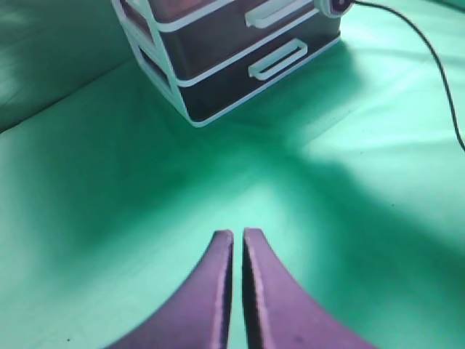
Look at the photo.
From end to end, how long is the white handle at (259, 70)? close to 10.8 cm
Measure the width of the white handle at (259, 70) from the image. Maybe 3.4 cm.
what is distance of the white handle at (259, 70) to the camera Maybe 56.8 cm.
